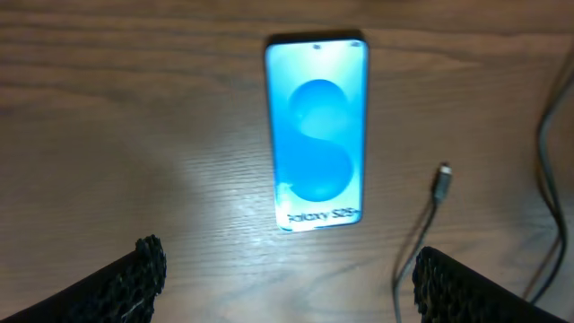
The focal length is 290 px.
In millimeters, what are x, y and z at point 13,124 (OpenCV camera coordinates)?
(-197, -27, 207)

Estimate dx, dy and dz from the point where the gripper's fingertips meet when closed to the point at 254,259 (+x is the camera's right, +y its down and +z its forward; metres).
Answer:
(-0.032, 0.059, 0.180)

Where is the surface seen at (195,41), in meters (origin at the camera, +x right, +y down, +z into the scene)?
(-0.065, -0.083, 0.201)

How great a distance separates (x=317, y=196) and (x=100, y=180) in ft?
0.577

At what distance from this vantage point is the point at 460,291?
72mm

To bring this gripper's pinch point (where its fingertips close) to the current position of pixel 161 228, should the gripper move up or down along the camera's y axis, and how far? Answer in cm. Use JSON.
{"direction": "down", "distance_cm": 2.4}

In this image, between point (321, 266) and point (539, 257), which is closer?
point (321, 266)

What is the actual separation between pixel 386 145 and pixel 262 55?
0.413 ft

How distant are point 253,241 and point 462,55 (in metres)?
0.234

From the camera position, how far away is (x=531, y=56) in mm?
235

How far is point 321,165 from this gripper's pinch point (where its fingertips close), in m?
0.148

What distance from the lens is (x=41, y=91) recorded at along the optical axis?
0.660 ft

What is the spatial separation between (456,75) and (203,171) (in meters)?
0.219

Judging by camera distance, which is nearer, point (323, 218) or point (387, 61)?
point (387, 61)

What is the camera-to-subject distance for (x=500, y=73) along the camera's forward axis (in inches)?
9.31

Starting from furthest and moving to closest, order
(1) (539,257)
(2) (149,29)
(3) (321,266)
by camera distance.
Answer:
1. (1) (539,257)
2. (3) (321,266)
3. (2) (149,29)

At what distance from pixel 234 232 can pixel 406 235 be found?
6.59 inches

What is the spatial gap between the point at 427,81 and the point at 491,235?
0.612 ft

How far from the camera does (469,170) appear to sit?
26.7 centimetres

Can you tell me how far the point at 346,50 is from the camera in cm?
20.6

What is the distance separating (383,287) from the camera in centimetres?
30.9

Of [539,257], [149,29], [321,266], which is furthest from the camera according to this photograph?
[539,257]

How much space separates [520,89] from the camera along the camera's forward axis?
0.244 metres

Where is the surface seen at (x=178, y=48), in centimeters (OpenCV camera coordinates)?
(-7.6, -7.9, 20.2)

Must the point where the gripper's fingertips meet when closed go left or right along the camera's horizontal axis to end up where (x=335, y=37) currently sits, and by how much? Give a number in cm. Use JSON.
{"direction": "right", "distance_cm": 3.5}

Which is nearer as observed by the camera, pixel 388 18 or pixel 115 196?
pixel 388 18

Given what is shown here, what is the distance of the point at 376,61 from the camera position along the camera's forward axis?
0.725 ft
